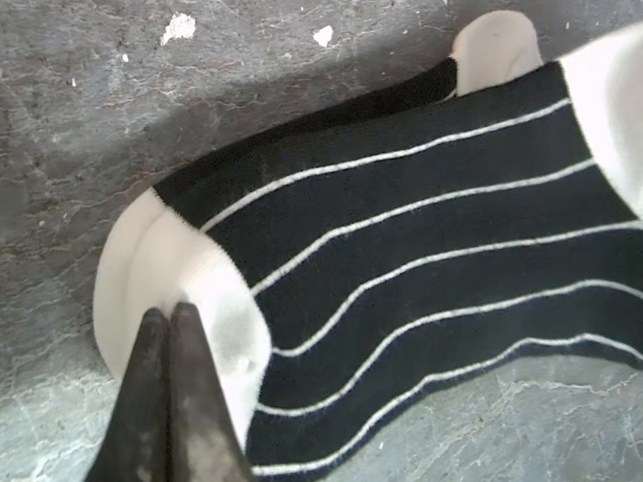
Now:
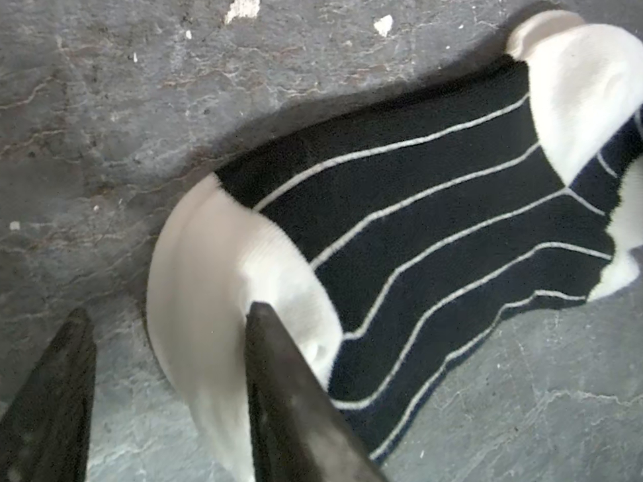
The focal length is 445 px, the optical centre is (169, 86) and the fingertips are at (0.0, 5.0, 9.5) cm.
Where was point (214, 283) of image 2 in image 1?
[159, 294]
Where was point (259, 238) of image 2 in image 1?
[204, 260]
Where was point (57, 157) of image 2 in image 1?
[2, 178]
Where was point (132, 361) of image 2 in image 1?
[83, 363]
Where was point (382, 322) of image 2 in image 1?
[336, 337]
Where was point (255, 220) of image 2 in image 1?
[202, 241]
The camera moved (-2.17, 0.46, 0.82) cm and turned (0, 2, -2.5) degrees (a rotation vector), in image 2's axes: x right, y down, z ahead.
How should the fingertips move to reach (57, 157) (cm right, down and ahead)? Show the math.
In image 1: (2, 178)
Lens distortion: small
Without the rotation = (2, 178) rotated by (0, -2, 2.5) degrees = (-20, 171)
Shift in x = -20 − 57 = -77 px
Pixels from centre = -20 − 169 = -189 px
Depth = (focal length × move right − pixels from centre × move ahead) ÷ shift = (445 × (-2.17) − (-189) × 0.82) ÷ (-77) = (-965.65 − (-154.98)) ÷ (-77) = -810.67 ÷ (-77) = 10.5 cm
Right of the camera = (x − centre x) × depth ÷ focal length = (57 − 169) × 10.5 ÷ 445 = -2.6 cm
Down from the camera = (y − centre y) × depth ÷ focal length = (157 − 86) × 10.5 ÷ 445 = 1.7 cm
From the fingertips = (right, down, depth) − fingertips = (-2.6, 1.7, 10.5) − (0.0, 5.0, 9.5) = (-2.6, -3.3, 1.0) cm
Between the fingers? no
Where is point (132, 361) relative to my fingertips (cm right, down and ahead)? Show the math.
In image 1: (83, 363)
Lens distortion: small
Without the rotation = (83, 363) rotated by (0, -2, 2.5) degrees = (55, 361)
Shift in x = 55 − 132 = -77 px
Pixels from centre = 55 − 169 = -114 px
Depth = (focal length × move right − pixels from centre × move ahead) ÷ shift = (445 × (-2.17) − (-114) × 0.82) ÷ (-77) = (-965.65 − (-93.48)) ÷ (-77) = -872.17 ÷ (-77) = 11.3 cm
Right of the camera ≈ -0.9 cm
Down from the camera ≈ 6.6 cm
From the fingertips = (right, down, depth) − fingertips = (-0.9, 6.6, 11.3) − (0.0, 5.0, 9.5) = (-0.9, 1.6, 1.8) cm
Between the fingers? no
